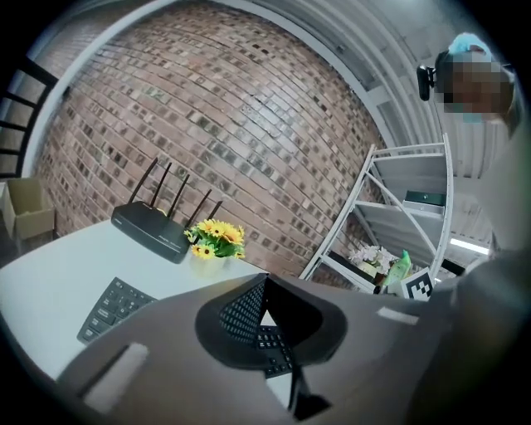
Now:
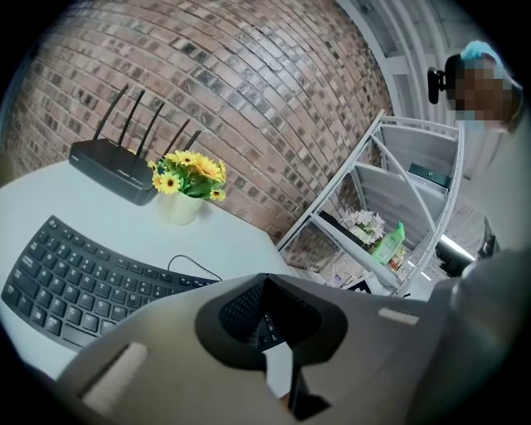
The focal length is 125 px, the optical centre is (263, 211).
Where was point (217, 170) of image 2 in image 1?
[238, 234]
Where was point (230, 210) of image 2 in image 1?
[247, 259]
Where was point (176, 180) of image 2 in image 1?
[211, 249]
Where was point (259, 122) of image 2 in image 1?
[266, 184]
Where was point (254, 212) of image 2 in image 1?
[268, 260]
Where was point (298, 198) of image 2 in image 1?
[307, 243]
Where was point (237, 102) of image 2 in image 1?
[248, 170]
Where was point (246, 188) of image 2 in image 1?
[259, 240]
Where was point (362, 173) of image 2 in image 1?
[364, 209]
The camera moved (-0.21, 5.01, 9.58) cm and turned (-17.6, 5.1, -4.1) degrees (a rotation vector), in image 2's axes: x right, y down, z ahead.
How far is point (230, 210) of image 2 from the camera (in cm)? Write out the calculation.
In image 1: (247, 259)
Lens distortion: small
Without the rotation = (247, 259) rotated by (17.6, -5.1, 4.1) degrees = (235, 217)
Disparity in y = 217 - 210 = 7 px, too small to triangulate
Depth by eye: about 57.8 cm
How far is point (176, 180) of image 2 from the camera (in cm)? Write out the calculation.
In image 1: (211, 249)
Lens distortion: too large to triangulate
Depth by eye: about 19.2 cm
